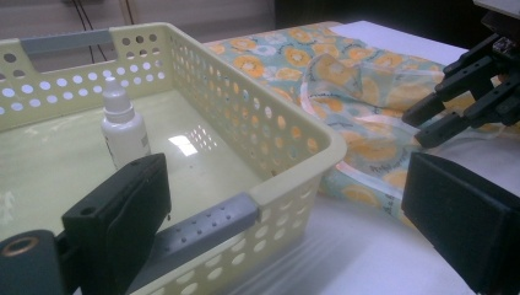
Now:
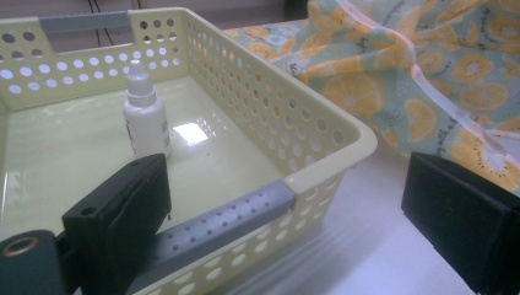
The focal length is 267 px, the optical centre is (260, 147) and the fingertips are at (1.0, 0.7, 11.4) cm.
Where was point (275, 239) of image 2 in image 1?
[253, 250]
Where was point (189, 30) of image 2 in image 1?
[172, 44]
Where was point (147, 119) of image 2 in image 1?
[126, 135]
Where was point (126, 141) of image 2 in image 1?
[108, 158]
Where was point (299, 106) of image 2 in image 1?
[275, 115]
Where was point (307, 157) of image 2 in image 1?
[284, 166]
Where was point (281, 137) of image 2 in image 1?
[261, 146]
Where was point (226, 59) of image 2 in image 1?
[206, 72]
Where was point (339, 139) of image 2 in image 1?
[312, 146]
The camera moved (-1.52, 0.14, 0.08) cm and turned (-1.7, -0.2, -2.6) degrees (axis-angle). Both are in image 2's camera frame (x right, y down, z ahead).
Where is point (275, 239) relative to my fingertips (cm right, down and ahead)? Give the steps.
Same point in image 1: (253, 250)
Lens distortion: small
Corrected for the turn = (253, 250) rotated by (1.7, 0.2, 2.6) degrees = (250, 241)
Shift in x = 250 - 275 = -25 px
Pixels from centre = 250 - 260 = -10 px
Depth = (focal length * move right - pixels from centre * move ahead) / shift = (267 * (-1.52) - (-10) * 0.08) / (-25) = (-405.84 - (-0.8)) / (-25) = -405.04 / (-25) = 16.2 cm
Right of the camera = (x - centre x) * depth / focal length = (275 - 260) * 16.2 / 267 = 0.9 cm
Down from the camera = (y - centre y) * depth / focal length = (239 - 147) * 16.2 / 267 = 5.6 cm
From the fingertips = (right, down, depth) - fingertips = (0.9, 5.6, 16.2) - (1.0, 0.7, 11.4) = (-0.1, 4.9, 4.8) cm
Between the fingers? no
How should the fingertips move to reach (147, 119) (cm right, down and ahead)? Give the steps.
Same point in image 1: (126, 135)
Lens distortion: small
Corrected for the turn = (126, 135) rotated by (1.7, 0.2, 2.6) degrees = (128, 121)
Shift in x = 128 - 147 = -19 px
Pixels from centre = 128 - 260 = -132 px
Depth = (focal length * move right - pixels from centre * move ahead) / shift = (267 * (-1.52) - (-132) * 0.08) / (-19) = (-405.84 - (-10.56)) / (-19) = -395.28 / (-19) = 20.8 cm
Right of the camera = (x - centre x) * depth / focal length = (147 - 260) * 20.8 / 267 = -8.8 cm
Down from the camera = (y - centre y) * depth / focal length = (119 - 147) * 20.8 / 267 = -2.2 cm
From the fingertips = (right, down, depth) - fingertips = (-8.8, -2.2, 20.8) - (1.0, 0.7, 11.4) = (-9.8, -2.9, 9.4) cm
Between the fingers? no
